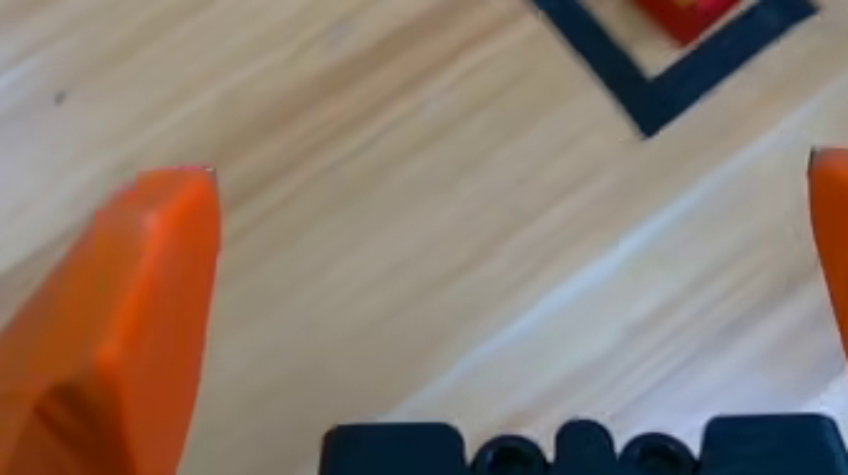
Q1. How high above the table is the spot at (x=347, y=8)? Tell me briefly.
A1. Measured up from the table, the spot at (x=347, y=8) is at 0.0 centimetres.

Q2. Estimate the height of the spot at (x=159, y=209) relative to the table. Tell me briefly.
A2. The spot at (x=159, y=209) is 28.2 centimetres above the table.

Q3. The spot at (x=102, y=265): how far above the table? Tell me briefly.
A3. Measured up from the table, the spot at (x=102, y=265) is at 28.9 centimetres.

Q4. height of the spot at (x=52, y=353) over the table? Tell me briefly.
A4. Relative to the table, the height of the spot at (x=52, y=353) is 29.7 centimetres.

